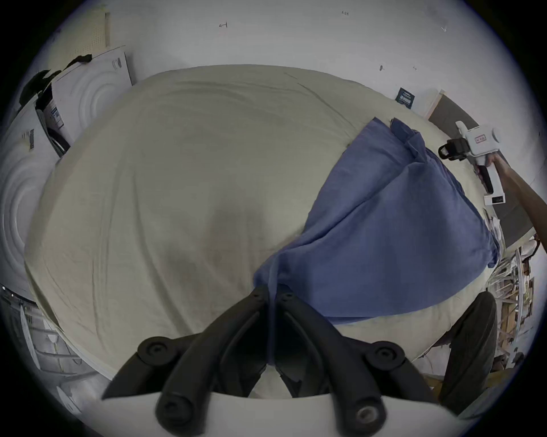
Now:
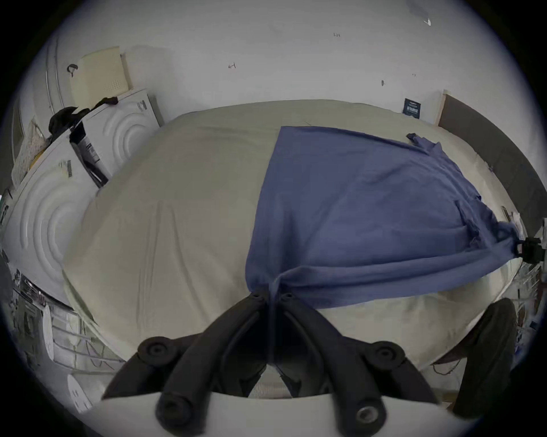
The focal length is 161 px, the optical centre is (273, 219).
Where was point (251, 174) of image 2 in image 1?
[238, 128]
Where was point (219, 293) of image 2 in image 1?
[196, 290]
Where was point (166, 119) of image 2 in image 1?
[140, 77]
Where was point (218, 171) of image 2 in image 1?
[195, 124]
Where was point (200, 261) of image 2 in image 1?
[166, 242]
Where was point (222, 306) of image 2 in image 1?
[203, 309]
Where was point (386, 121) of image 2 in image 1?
[381, 103]
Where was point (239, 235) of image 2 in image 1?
[222, 204]
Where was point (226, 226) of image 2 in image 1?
[204, 191]
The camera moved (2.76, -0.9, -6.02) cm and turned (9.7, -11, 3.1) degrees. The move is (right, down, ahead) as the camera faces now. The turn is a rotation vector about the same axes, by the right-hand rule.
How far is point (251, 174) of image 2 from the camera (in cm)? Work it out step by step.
Same point in image 1: (238, 128)
Lens distortion: too large to triangulate
Estimated depth ≈ 29.6 cm
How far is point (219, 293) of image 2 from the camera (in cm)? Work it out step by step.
Same point in image 1: (196, 290)
Lens distortion: too large to triangulate
Estimated depth ≈ 17.1 cm
